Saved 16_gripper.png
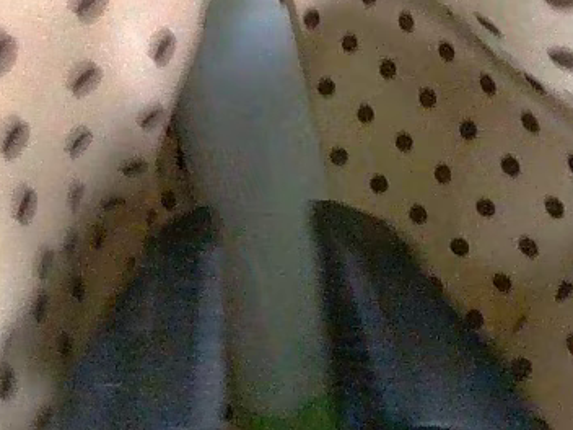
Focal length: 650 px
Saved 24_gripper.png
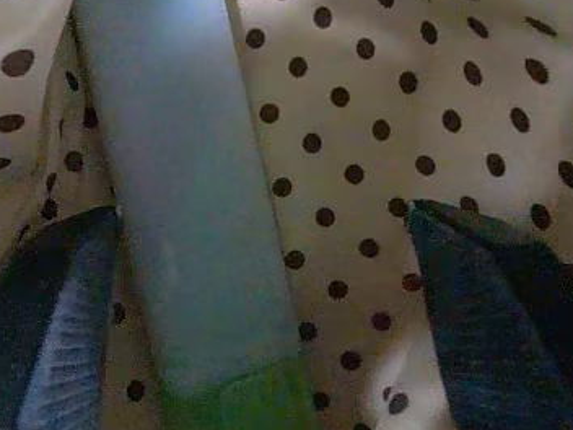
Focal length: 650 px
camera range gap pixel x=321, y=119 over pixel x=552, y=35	2.7 centimetres.
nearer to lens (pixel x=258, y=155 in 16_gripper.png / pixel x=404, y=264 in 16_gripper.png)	Pixel x=404, y=264 in 16_gripper.png.
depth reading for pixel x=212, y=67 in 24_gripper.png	10.5 centimetres.
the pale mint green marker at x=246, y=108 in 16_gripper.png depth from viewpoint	10.3 centimetres.
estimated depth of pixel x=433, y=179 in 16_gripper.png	11.5 centimetres.
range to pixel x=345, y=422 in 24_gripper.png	11.8 centimetres.
